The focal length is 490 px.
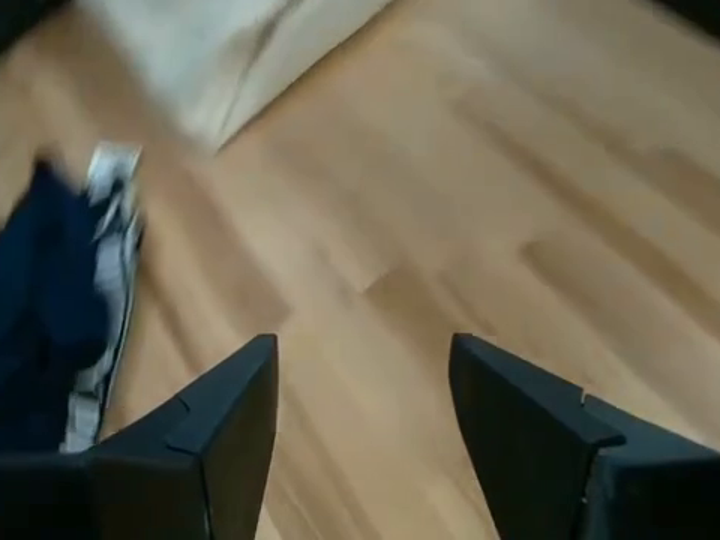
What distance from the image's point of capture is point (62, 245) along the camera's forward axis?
0.37 metres

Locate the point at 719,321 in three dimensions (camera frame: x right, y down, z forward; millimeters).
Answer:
(196, 28, 280)

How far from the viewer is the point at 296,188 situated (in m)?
0.37

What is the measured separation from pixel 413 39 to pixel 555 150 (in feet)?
0.47

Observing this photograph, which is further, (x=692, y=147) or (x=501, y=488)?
(x=692, y=147)

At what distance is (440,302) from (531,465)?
244mm

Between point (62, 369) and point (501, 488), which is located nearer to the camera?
point (501, 488)

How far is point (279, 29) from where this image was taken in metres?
0.37

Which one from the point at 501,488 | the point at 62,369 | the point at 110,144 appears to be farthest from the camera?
the point at 110,144

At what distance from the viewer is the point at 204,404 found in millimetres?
70

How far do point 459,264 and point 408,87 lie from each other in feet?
0.48

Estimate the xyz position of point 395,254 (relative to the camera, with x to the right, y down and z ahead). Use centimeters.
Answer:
(2.3, -1.1, 33.3)

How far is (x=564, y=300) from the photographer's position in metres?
0.30

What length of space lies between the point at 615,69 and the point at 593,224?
0.369 feet

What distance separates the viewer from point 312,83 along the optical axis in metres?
0.39

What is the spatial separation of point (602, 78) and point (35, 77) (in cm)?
52.4

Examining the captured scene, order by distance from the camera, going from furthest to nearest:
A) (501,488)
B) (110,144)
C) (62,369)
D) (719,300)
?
(110,144) → (62,369) → (719,300) → (501,488)

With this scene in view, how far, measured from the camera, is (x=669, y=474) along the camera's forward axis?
0.05 metres

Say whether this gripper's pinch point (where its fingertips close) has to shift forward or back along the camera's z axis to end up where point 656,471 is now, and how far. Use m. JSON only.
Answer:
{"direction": "back", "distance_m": 0.057}

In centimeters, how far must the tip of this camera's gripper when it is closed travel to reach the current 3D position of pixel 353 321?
21.7

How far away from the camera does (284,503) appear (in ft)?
0.98

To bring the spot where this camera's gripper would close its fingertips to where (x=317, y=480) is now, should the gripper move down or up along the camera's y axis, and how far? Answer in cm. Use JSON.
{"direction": "down", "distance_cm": 11.2}

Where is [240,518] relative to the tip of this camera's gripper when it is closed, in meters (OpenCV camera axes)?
(-0.021, 0.020, -0.036)

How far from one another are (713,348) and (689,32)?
0.682ft

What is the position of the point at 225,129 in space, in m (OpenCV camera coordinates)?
(-0.110, -0.114, 0.388)

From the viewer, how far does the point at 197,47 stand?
0.38 meters

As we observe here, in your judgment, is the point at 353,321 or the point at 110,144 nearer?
the point at 353,321
